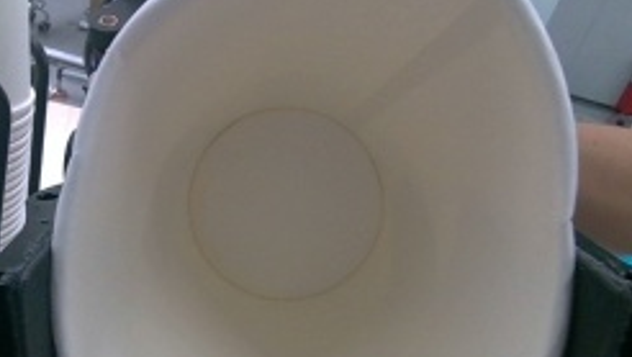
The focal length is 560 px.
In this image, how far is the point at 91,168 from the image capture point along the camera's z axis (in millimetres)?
79

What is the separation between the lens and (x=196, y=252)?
0.154 m

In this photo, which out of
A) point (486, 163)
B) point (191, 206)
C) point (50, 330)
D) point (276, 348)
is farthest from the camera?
point (191, 206)

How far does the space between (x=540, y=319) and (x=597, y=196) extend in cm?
29.6

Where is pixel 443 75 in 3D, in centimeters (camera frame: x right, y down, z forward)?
(2.1, -1.7, 9.8)

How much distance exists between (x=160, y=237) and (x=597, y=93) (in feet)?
14.457

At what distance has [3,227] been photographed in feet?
0.803

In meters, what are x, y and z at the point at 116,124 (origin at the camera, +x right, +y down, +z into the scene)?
(-0.030, -0.008, 0.082)

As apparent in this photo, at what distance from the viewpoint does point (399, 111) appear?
11.9cm

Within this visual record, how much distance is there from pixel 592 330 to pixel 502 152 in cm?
2.9

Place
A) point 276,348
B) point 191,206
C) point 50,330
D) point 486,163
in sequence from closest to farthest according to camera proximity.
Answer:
point 50,330 → point 486,163 → point 276,348 → point 191,206

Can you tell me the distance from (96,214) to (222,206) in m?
0.075

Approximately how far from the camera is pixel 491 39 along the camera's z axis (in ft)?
0.293

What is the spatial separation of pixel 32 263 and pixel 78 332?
0.013m

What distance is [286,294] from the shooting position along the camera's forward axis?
16.0 centimetres

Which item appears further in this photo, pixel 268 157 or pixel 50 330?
pixel 268 157

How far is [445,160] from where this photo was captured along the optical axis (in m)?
0.108

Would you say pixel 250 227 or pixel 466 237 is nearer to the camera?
pixel 466 237

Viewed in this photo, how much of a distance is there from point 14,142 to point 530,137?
220mm

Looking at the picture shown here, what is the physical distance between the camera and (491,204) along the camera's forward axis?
9.6 centimetres

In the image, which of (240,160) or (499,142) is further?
(240,160)

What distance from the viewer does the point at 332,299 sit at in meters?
0.149

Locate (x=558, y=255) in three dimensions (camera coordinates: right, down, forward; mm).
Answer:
(35, 12, 87)
